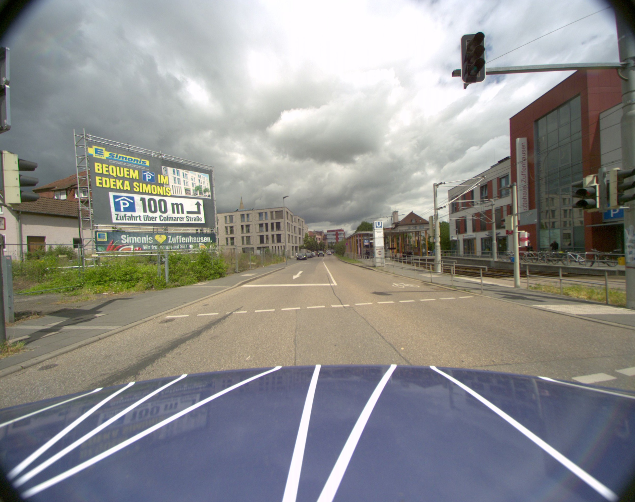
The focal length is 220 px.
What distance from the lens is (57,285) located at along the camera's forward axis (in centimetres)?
982

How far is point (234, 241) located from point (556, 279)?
67618 mm

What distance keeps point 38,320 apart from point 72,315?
1.95 ft

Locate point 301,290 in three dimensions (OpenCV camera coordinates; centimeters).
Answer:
(-76, 161, 968)

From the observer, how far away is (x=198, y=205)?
47.8ft

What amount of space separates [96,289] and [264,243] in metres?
56.1

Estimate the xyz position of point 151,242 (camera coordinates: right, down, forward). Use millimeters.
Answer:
(-9510, -635, 12650)

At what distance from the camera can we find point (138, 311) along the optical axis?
653cm

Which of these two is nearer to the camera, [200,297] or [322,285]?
[200,297]

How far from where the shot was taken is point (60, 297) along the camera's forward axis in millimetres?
8713

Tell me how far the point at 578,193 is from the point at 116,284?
52.4ft

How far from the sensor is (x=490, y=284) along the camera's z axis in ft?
36.6

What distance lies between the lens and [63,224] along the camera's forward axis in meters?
18.4

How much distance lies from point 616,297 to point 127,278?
17383mm

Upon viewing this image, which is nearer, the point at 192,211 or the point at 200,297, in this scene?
the point at 200,297

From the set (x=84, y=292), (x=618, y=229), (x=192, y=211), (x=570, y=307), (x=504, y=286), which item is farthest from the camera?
(x=618, y=229)

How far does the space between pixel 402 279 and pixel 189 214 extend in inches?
542

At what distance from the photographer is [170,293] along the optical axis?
9.30m

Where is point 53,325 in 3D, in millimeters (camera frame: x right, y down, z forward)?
(-6462, 1750, 5425)

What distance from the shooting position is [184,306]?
7123 millimetres

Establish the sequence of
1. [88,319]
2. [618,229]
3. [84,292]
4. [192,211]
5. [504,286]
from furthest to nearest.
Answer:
[618,229], [192,211], [504,286], [84,292], [88,319]

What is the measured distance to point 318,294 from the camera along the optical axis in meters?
9.04

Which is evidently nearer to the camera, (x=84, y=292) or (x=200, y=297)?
(x=200, y=297)
